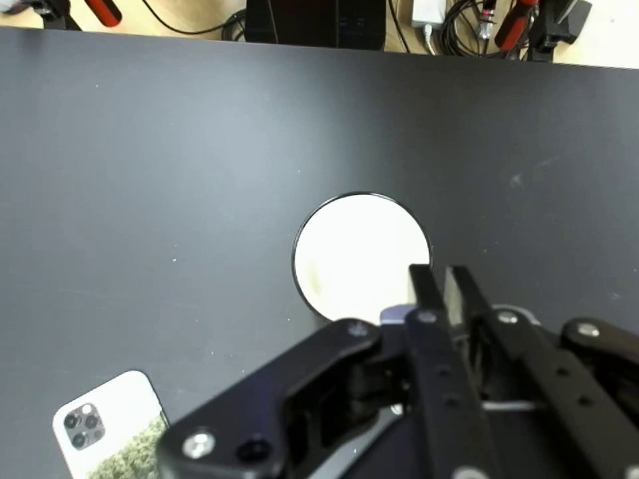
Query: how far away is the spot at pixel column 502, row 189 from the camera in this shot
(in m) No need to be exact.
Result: That's 0.43 meters.
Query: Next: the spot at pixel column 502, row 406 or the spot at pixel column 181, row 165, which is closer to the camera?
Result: The spot at pixel column 502, row 406, it seems.
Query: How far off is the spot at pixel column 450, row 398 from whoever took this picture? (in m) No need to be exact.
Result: About 0.09 meters.
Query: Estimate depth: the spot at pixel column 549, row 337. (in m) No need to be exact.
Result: Roughly 0.12 meters.
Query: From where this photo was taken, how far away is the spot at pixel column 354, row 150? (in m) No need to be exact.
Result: It's about 0.44 meters away.
